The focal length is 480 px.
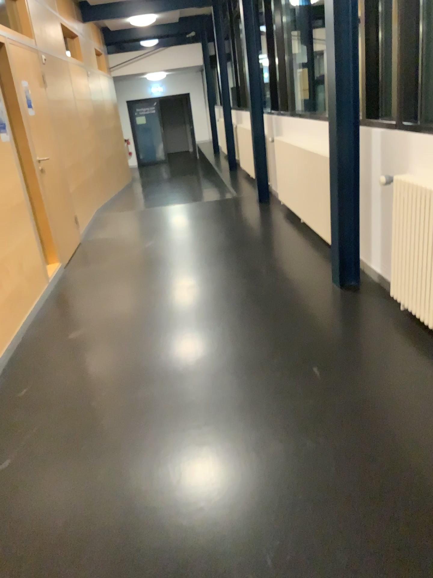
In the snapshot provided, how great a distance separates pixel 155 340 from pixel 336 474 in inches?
60.0

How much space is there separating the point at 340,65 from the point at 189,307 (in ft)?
6.14

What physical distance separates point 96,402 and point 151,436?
1.49 feet

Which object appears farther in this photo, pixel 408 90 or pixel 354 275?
pixel 354 275

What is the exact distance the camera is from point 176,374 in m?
2.65

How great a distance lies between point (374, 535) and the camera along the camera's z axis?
5.18 feet

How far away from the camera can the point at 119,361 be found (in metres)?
2.88

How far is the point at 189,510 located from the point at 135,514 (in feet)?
0.66

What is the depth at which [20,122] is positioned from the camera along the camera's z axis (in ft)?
12.4

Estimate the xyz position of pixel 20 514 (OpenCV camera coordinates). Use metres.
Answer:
(-0.75, 0.89, 1.85)

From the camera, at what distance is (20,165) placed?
3.68m

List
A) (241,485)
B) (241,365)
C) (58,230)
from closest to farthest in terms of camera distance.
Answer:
(241,485) → (241,365) → (58,230)

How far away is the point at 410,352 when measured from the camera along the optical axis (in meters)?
2.60

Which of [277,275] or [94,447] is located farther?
[277,275]

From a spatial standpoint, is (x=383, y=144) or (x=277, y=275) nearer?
(x=383, y=144)

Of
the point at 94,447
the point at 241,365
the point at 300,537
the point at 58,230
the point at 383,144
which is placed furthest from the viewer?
the point at 58,230

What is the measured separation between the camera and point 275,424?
7.05 feet

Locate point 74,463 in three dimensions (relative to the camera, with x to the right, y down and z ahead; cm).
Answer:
(-61, 78, 209)

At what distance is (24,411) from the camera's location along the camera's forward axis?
2.52 metres

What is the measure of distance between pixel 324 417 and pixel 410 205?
4.14 ft

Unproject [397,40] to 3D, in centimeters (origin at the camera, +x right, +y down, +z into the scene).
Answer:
(110, -147, 293)

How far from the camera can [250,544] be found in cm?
160

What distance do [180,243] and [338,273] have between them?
1.99m
